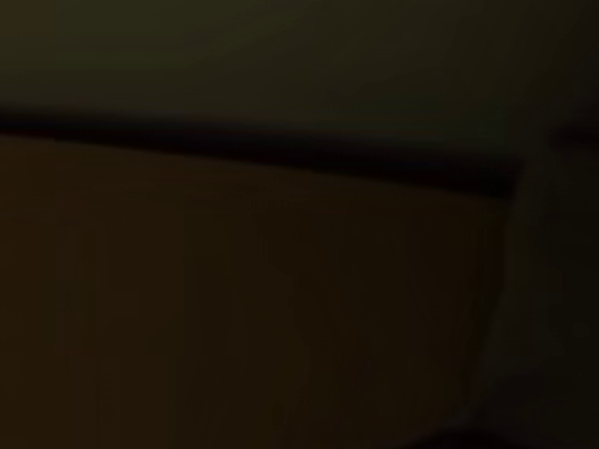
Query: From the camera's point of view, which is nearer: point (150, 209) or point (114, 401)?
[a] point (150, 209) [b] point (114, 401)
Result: b
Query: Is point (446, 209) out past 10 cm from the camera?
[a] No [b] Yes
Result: b
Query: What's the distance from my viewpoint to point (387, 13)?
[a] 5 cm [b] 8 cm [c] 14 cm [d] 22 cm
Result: d
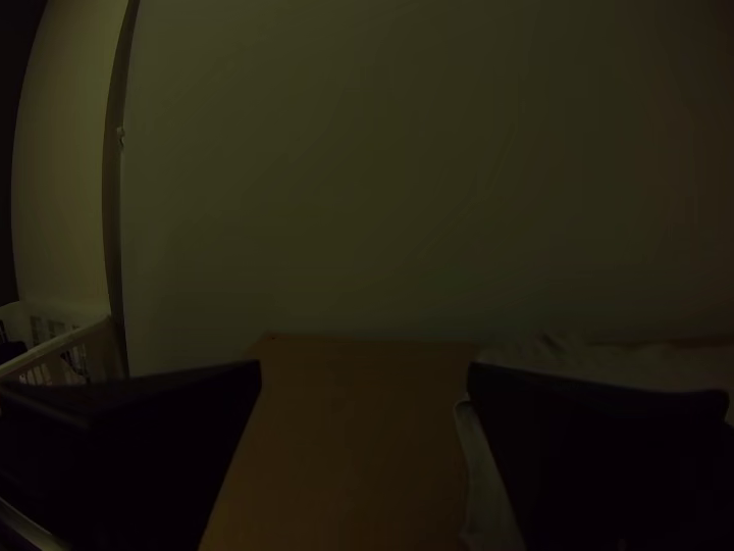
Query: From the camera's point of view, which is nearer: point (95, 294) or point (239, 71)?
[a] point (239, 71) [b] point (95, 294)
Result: a
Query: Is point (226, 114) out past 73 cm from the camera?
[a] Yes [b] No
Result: b
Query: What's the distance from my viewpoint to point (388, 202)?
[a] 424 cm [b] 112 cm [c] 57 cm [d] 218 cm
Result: c
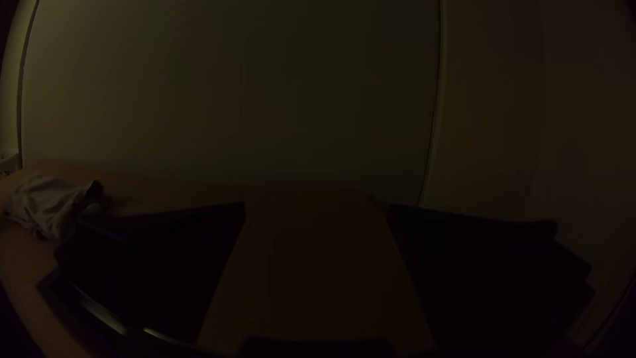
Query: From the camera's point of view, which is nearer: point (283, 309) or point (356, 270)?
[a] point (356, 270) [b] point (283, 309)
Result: b
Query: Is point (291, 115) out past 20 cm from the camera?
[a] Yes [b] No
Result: a
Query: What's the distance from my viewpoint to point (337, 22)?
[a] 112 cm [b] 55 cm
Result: b
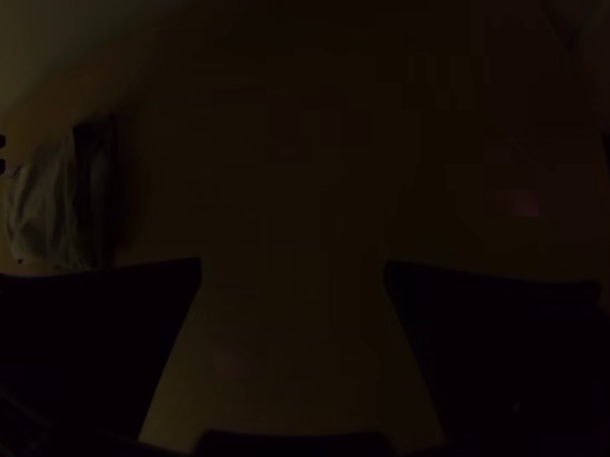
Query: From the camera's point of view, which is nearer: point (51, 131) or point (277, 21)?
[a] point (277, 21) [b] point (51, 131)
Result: a
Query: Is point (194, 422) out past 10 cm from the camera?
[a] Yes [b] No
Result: a
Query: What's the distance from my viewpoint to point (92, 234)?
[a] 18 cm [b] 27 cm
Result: b
